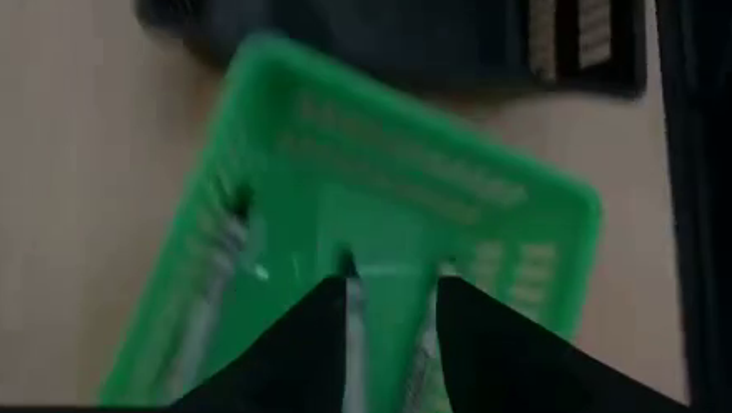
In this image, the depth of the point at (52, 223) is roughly 6 in.
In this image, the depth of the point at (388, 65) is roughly 8 in.
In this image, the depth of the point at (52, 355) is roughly 6 in.
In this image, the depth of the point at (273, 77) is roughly 6 in.
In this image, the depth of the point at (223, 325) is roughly 7 in.
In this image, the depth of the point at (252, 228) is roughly 7 in.
